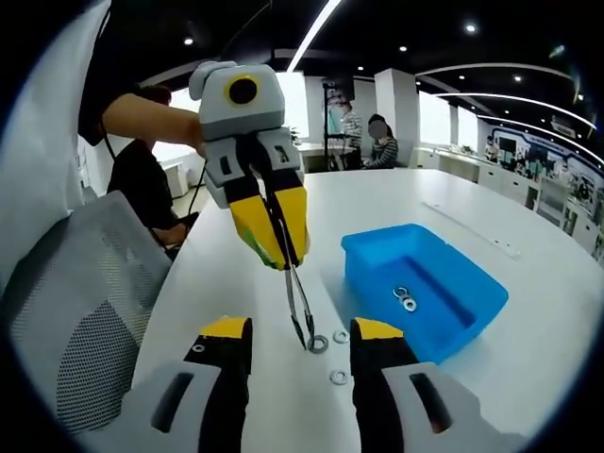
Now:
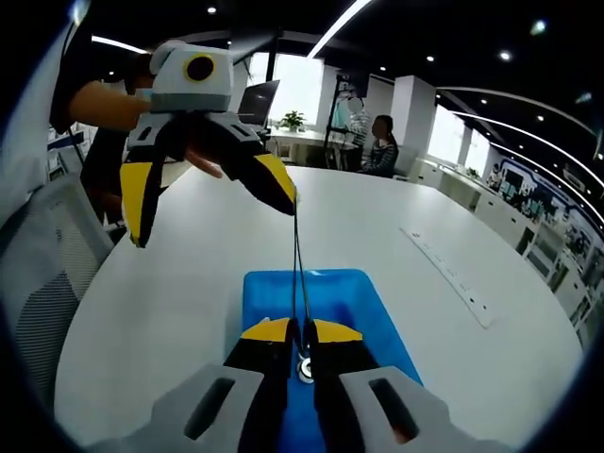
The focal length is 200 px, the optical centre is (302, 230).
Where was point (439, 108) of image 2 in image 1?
[421, 94]
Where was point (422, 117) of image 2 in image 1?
[408, 107]
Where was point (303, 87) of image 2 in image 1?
[289, 102]
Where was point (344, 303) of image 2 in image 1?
[409, 255]
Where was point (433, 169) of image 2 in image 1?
[430, 154]
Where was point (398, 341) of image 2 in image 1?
[462, 257]
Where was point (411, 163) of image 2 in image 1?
[409, 154]
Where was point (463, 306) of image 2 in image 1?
[491, 246]
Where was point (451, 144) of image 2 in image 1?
[441, 127]
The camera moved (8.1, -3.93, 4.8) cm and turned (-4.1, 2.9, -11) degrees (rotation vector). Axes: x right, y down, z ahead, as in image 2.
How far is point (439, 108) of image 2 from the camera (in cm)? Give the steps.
Match in image 1: (421, 94)
Lens distortion: too large to triangulate
Depth by eye ≈ 347.6 cm
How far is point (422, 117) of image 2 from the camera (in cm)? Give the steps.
Match in image 1: (408, 107)
Lens distortion: too large to triangulate
Depth by eye ≈ 313.1 cm
